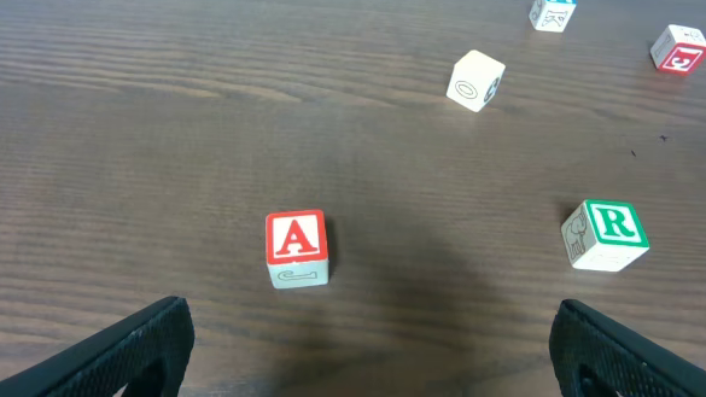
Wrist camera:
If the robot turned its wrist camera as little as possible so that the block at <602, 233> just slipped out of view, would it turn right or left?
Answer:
left
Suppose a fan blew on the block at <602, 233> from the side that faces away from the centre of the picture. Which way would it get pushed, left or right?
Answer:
left
